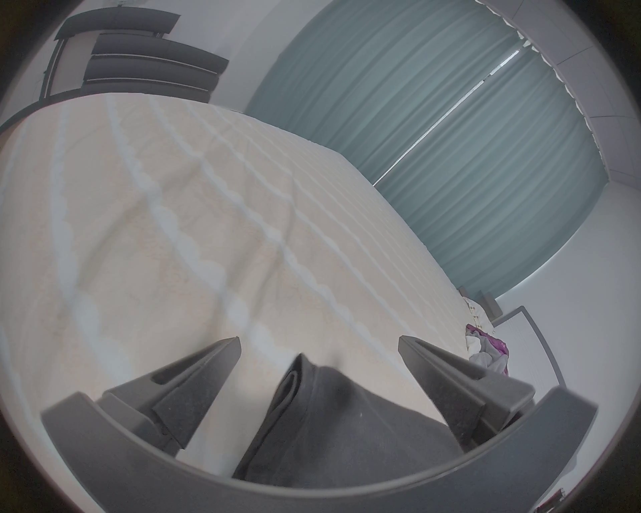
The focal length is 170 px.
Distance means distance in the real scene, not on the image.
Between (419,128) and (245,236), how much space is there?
160.4cm

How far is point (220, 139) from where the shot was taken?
214 mm

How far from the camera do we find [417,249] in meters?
0.78

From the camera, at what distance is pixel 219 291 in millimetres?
103

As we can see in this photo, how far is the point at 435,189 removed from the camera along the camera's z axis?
3.980 feet

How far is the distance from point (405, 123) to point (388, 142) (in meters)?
0.22

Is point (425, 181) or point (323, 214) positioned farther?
point (425, 181)

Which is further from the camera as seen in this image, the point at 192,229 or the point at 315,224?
the point at 315,224

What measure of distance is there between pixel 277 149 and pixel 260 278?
1.101 ft

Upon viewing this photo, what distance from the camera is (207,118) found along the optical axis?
0.23 meters

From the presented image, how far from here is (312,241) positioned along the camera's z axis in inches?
8.20

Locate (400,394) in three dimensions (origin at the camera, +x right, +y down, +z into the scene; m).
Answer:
(0.088, 0.151, 0.148)

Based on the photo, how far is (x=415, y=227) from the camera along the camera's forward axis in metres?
1.41

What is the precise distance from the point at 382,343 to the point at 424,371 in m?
0.13

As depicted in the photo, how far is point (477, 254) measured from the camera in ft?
4.09

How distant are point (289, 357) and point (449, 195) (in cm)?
163.8

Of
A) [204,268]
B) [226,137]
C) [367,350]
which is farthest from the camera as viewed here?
[226,137]

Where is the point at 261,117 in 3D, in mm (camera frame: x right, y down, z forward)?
(-628, -1508, 1512)

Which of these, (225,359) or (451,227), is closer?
(225,359)

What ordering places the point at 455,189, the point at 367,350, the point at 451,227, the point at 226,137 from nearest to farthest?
the point at 367,350 < the point at 226,137 < the point at 455,189 < the point at 451,227

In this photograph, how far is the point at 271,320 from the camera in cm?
11.7

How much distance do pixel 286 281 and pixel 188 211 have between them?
0.332ft

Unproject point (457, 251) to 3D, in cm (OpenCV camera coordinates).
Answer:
(126.3, -4.0, 132.2)
